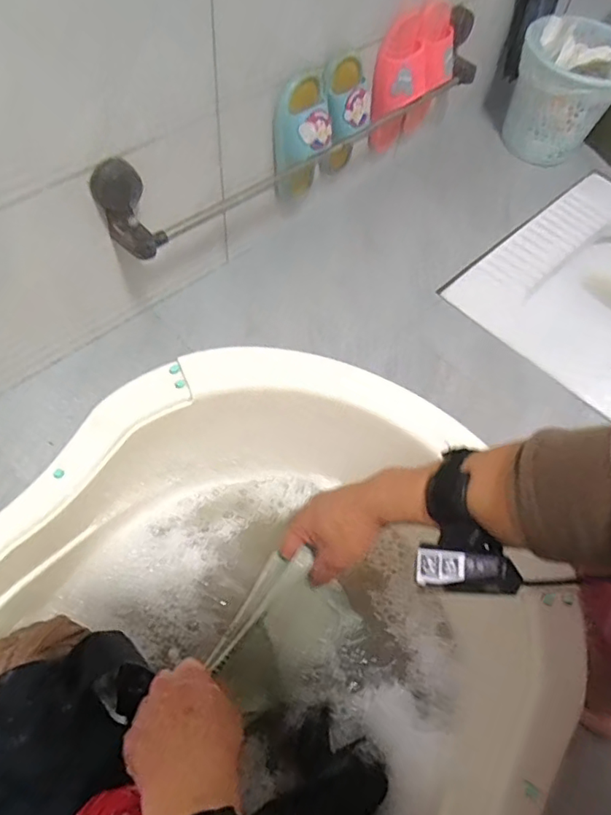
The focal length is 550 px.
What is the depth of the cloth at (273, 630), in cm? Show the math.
Edge pixels: (339, 586), (232, 697)
Real size: about 15.0 cm
Size in the image = sqrt((339 - 232)^2 + (697 - 586)^2) = 154 px
Distance from the camera = focal length * real size / size in the image = 550 * 15.0 / 154 = 53.6 cm
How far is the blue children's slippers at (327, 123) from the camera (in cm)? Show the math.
Edge pixels: (356, 53), (280, 199)
Real size: about 26.6 cm
Size in the image = sqrt((356 - 280)^2 + (199 - 53)^2) = 165 px
Distance from the camera = focal length * real size / size in the image = 550 * 26.6 / 165 = 88.7 cm
